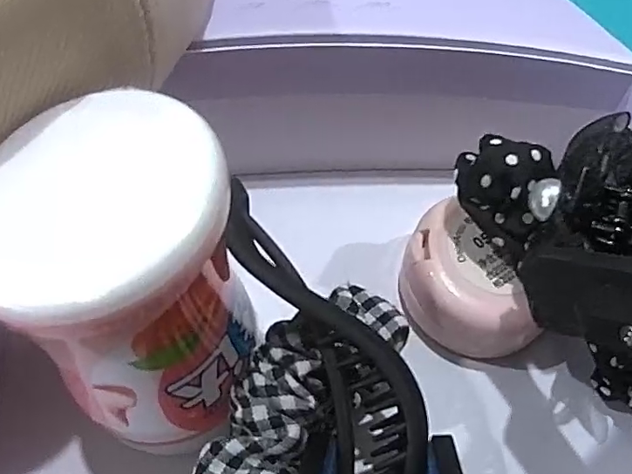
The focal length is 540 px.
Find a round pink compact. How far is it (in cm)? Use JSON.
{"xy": [458, 288], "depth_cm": 14.4}
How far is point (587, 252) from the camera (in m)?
0.11
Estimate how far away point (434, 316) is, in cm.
14.9
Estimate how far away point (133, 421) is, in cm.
10.3
